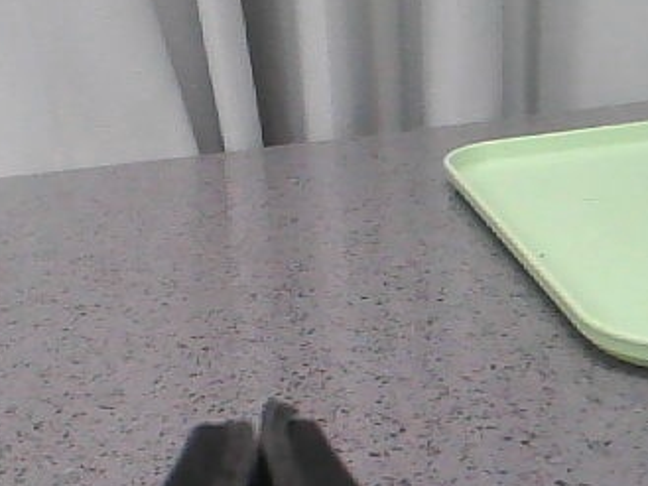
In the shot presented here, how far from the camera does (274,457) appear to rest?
0.11 metres

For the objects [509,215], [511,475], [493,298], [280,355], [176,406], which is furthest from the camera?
[509,215]

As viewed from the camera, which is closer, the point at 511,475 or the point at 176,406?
the point at 511,475

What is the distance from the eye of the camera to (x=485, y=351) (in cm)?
34.8

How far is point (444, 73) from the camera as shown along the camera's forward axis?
657mm

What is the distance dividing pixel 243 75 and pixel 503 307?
1.034ft

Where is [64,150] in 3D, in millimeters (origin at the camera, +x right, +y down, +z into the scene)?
(-176, -63, 643)

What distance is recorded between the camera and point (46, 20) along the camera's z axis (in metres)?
0.61

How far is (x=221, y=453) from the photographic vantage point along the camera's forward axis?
0.10m

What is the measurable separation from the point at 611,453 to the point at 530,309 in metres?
0.10

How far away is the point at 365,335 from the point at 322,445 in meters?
0.26

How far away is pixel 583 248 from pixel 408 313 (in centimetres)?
9.4

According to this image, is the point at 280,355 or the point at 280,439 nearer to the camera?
the point at 280,439

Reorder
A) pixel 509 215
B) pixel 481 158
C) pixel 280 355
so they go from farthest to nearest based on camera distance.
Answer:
pixel 481 158, pixel 509 215, pixel 280 355

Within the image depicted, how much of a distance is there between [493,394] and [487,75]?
1.259 feet

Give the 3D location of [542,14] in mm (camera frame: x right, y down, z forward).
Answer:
(147, -154, 672)

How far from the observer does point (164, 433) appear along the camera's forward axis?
1.021ft

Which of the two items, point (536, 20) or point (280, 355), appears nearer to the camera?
point (280, 355)

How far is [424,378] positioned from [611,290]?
3.88 inches

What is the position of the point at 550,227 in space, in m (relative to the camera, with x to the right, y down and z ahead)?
(0.104, -0.007, 0.458)

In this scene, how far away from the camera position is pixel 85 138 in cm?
64.3

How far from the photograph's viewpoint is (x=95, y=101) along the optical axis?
63.4 cm

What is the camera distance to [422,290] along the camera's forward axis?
404 mm
